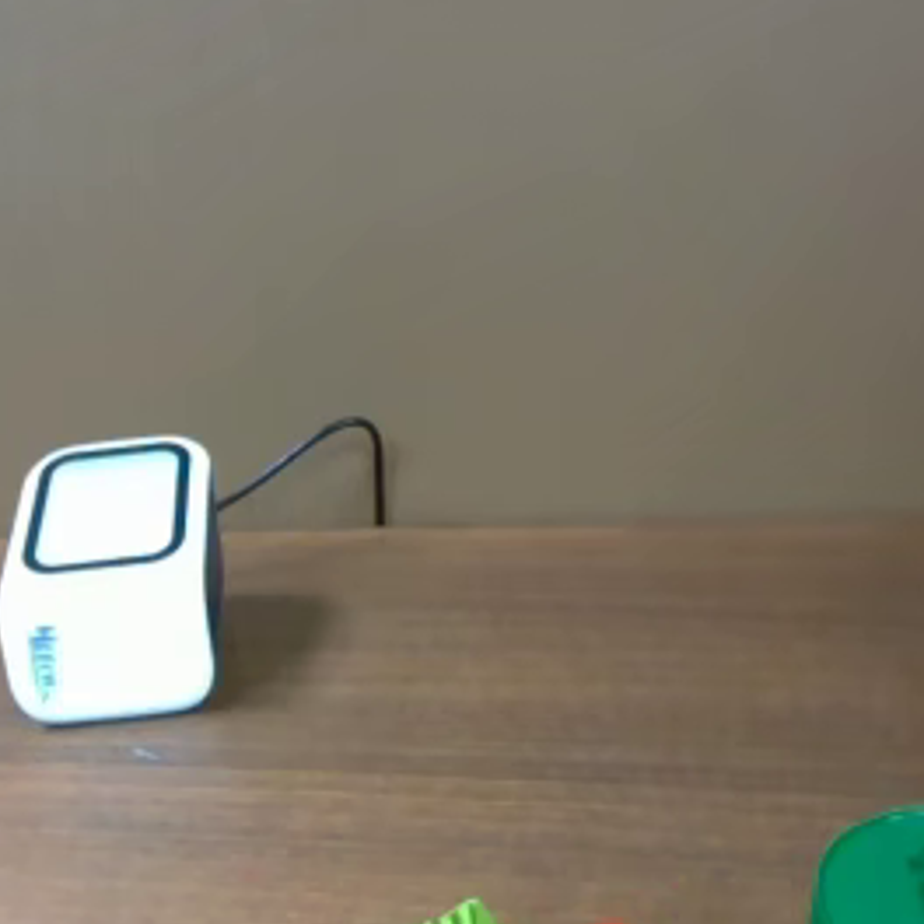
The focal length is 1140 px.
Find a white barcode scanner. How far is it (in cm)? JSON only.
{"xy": [106, 596], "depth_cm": 47.0}
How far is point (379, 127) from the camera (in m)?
0.555
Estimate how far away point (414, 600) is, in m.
0.565
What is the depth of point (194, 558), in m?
0.481
